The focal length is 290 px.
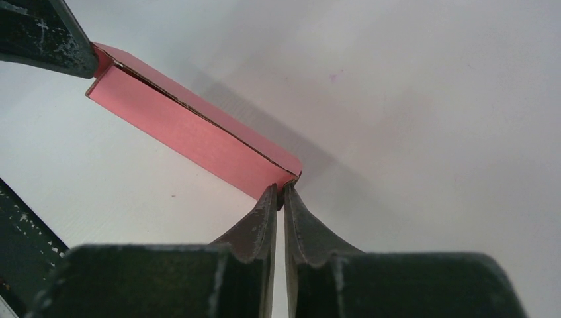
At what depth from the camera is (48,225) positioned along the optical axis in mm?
235

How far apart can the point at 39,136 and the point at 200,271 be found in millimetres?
324

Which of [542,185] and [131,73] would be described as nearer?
[131,73]

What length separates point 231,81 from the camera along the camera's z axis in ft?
0.91

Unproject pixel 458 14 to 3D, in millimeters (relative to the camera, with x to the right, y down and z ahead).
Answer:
(181, -149, 290)

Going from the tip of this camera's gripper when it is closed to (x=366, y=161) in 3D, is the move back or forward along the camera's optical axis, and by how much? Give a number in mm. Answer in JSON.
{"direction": "forward", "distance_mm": 91}

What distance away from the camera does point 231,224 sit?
22.8cm

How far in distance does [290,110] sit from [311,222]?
17.8 centimetres

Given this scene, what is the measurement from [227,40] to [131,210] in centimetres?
18.7

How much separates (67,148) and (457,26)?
396 millimetres

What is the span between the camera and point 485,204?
22.2 centimetres

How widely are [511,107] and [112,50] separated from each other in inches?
12.34

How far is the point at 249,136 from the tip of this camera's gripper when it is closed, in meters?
0.04

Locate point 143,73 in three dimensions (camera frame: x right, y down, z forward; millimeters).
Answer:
(-77, -47, 157)

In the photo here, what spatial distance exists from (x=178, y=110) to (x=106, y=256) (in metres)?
0.13

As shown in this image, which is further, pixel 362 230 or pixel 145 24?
pixel 145 24

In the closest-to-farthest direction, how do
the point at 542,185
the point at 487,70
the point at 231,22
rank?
the point at 542,185, the point at 487,70, the point at 231,22

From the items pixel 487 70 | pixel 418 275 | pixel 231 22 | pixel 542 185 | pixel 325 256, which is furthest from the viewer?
pixel 231 22

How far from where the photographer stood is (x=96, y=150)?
0.845 ft

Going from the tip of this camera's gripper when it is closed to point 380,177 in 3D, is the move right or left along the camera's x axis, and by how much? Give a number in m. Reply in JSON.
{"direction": "right", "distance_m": 0.082}

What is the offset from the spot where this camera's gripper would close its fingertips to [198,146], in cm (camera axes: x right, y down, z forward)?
(-4.4, -2.4, 0.5)

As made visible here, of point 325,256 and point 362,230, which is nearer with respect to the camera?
point 325,256

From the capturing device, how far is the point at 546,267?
0.20 metres

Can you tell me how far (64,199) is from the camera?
242 millimetres

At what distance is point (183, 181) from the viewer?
24.2 cm

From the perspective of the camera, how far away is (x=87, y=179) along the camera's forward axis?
0.814 feet

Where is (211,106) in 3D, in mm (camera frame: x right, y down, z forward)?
(-44, -32, 176)
